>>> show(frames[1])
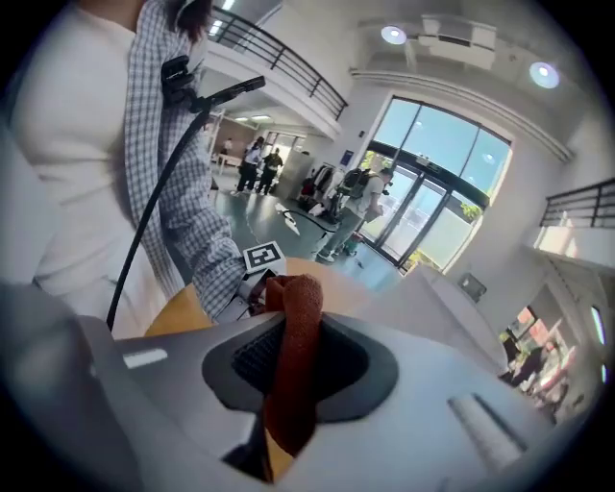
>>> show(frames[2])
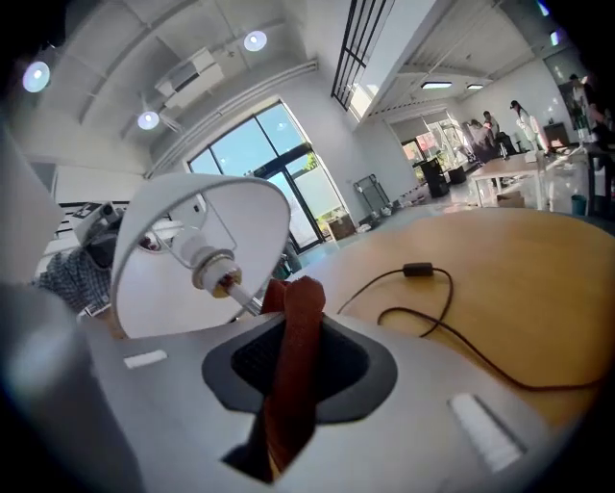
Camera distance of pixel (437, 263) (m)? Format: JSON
{"value_m": 0.23}
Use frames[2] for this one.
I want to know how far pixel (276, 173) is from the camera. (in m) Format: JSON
{"value_m": 3.61}
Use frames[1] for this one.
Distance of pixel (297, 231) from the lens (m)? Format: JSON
{"value_m": 2.82}
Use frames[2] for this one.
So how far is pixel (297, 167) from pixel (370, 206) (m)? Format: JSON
{"value_m": 2.13}
